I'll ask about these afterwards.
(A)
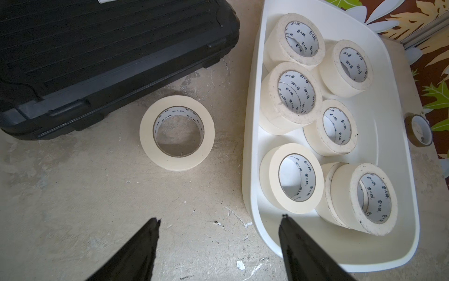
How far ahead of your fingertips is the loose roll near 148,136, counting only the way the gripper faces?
15.1 centimetres.
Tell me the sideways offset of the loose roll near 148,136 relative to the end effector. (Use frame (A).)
11.2 centimetres to the left.
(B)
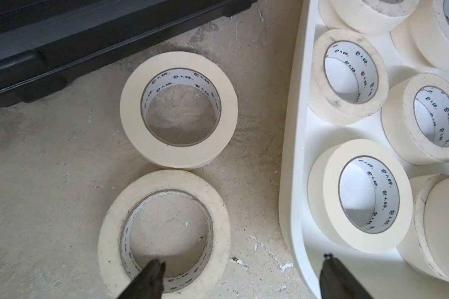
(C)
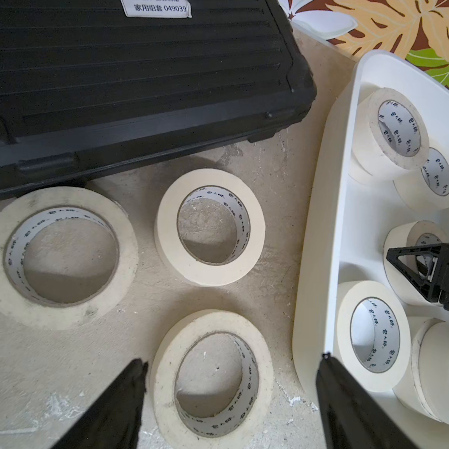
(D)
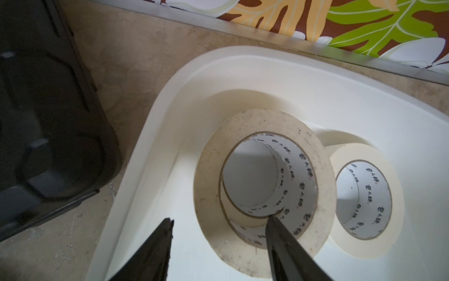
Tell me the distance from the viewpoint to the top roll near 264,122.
12.6 centimetres.
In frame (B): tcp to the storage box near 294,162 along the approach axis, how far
11.2 centimetres.
